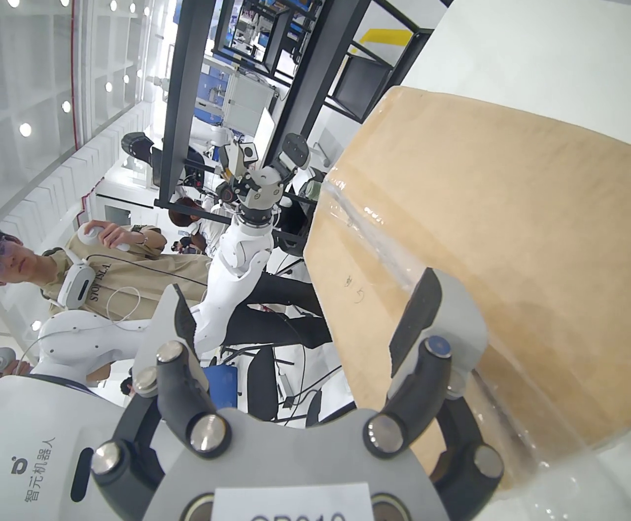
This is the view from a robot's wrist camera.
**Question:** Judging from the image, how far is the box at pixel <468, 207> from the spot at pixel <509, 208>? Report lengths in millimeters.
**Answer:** About 24 mm.

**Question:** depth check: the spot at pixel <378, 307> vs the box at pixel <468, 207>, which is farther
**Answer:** The spot at pixel <378, 307>.

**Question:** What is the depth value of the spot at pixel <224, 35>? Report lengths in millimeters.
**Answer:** About 1209 mm.

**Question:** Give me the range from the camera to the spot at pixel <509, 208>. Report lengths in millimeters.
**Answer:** About 123 mm.

